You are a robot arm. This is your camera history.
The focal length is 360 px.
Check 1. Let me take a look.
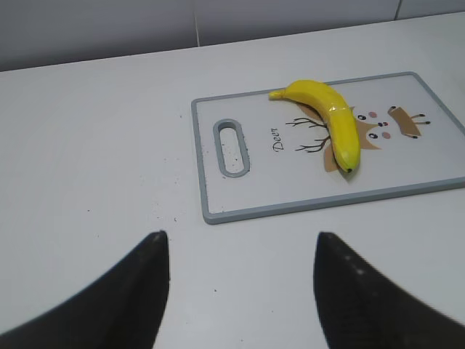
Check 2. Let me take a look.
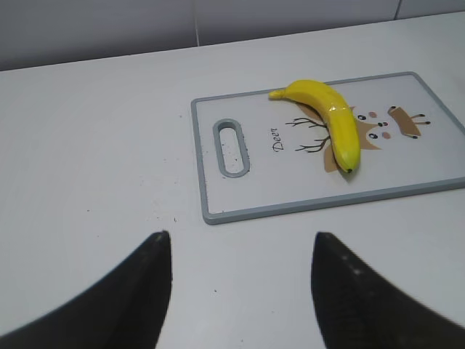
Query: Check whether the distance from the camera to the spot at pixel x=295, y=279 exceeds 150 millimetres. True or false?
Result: True
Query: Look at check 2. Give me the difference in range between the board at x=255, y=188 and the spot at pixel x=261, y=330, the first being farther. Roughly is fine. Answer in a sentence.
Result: Along the viewing axis, the board at x=255, y=188 lies beyond the spot at pixel x=261, y=330 by 107 millimetres.
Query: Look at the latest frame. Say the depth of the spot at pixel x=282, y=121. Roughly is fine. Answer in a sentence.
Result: The camera is separated from the spot at pixel x=282, y=121 by 520 millimetres.
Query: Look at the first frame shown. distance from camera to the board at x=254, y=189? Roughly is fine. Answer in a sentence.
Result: By my estimate, the board at x=254, y=189 is 440 millimetres from the camera.
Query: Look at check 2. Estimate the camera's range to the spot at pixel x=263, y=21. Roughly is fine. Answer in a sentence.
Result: In camera coordinates, the spot at pixel x=263, y=21 has a depth of 681 millimetres.
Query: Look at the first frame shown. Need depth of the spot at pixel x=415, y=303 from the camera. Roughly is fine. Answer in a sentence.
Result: Seen from the camera, the spot at pixel x=415, y=303 lies at a depth of 78 millimetres.
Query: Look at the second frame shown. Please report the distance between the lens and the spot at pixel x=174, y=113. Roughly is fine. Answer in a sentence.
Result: Measured from the camera, the spot at pixel x=174, y=113 is 545 millimetres away.
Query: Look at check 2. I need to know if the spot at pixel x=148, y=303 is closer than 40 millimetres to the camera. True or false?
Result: False
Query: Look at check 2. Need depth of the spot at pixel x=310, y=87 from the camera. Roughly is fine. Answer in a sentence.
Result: Relative to the camera, the spot at pixel x=310, y=87 sits at a depth of 518 millimetres.
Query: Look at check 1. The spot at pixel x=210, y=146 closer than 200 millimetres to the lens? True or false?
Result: False
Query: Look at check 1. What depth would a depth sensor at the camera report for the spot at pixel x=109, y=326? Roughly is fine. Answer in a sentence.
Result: The camera sees the spot at pixel x=109, y=326 at a depth of 68 millimetres.
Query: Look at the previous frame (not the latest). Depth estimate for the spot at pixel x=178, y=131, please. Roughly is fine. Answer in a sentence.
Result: The estimated depth of the spot at pixel x=178, y=131 from the camera is 520 millimetres.
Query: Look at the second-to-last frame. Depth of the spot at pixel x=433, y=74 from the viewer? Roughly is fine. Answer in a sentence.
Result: The spot at pixel x=433, y=74 lies at roughly 588 millimetres from the camera.
